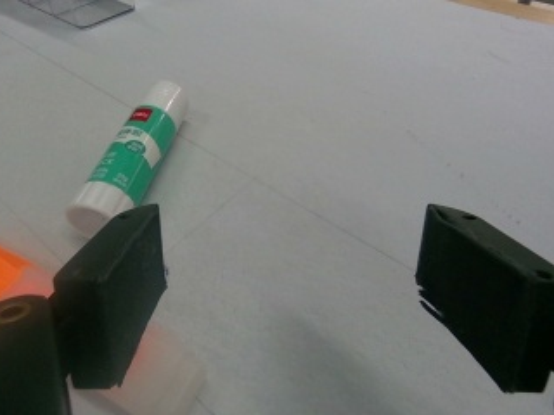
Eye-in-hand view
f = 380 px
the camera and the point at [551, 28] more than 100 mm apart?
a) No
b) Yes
b)
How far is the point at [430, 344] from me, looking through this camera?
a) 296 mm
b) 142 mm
b)
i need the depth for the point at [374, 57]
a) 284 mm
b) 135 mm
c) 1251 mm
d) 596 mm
a)
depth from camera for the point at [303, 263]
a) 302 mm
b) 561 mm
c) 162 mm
c)
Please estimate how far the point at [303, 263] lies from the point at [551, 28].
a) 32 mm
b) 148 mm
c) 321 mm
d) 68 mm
c)
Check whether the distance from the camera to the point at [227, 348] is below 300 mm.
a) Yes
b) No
a)
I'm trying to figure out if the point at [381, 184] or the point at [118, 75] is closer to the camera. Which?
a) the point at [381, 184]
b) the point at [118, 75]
a)
